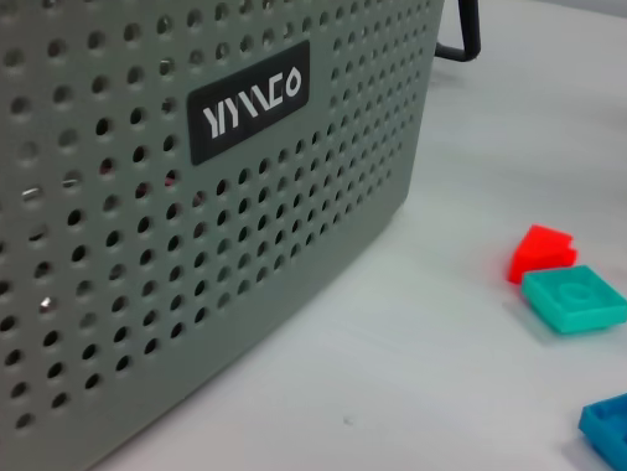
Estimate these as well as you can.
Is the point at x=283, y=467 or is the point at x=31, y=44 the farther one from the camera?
The point at x=283, y=467.
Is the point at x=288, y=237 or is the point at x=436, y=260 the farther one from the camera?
The point at x=436, y=260.
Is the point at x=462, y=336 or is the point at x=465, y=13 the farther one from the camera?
The point at x=465, y=13.
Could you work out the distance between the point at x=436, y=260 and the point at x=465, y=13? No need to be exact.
27 centimetres.
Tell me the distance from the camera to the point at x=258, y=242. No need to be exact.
25 centimetres.
